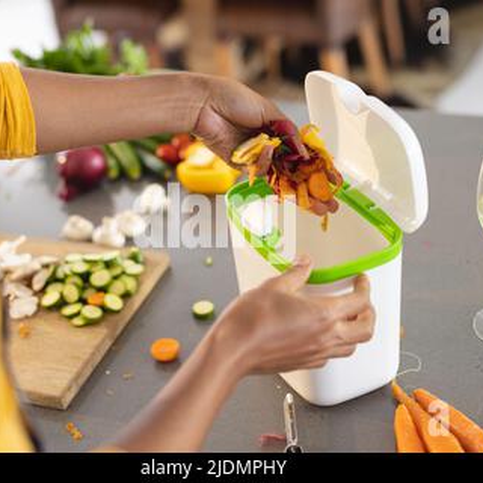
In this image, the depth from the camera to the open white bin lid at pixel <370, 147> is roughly 140.5 centimetres.
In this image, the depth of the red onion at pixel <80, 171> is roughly 181.6 centimetres.
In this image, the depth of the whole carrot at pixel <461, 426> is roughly 131.9 centimetres.
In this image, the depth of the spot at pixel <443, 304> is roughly 150.2 centimetres.
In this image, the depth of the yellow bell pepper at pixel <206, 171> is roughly 174.9 centimetres.
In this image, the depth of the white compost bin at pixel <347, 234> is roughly 143.3 centimetres.
